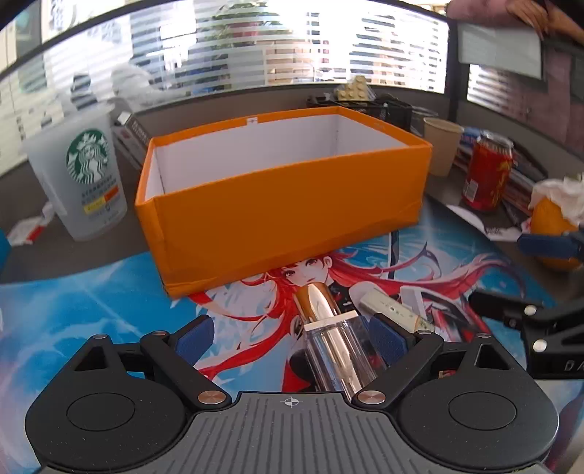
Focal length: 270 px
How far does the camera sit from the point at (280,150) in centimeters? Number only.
39.0
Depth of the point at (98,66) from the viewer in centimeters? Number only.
30.2
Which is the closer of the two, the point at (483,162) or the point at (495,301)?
point at (495,301)
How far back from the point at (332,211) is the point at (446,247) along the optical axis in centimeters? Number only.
3.9
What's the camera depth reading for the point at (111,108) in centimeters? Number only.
26.9
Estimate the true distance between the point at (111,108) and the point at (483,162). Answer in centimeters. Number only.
51.3
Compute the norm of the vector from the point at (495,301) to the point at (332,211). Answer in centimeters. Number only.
15.5
